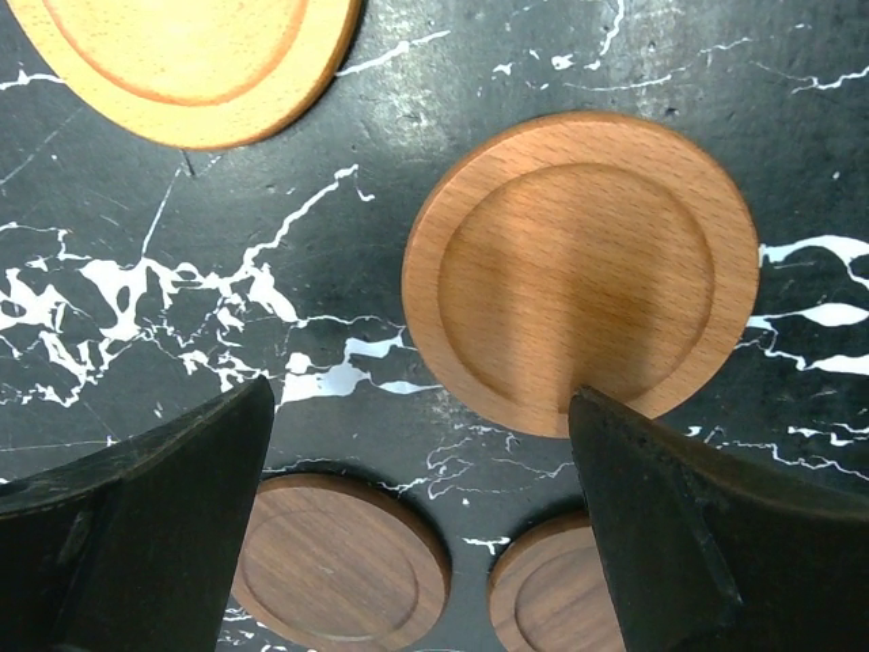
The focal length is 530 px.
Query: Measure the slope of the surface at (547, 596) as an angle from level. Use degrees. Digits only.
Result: 1
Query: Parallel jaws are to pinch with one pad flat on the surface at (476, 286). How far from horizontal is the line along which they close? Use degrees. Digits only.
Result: 88
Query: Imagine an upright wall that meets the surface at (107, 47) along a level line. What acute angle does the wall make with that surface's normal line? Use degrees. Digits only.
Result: 3
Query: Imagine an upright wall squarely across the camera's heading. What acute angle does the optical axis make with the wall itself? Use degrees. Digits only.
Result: 26
